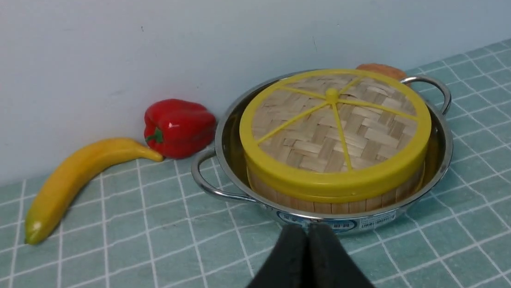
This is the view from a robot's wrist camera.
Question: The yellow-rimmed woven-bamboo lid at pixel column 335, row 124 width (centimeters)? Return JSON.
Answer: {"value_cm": 20.2}

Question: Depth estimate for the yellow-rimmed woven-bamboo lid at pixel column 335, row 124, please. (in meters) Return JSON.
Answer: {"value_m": 0.441}

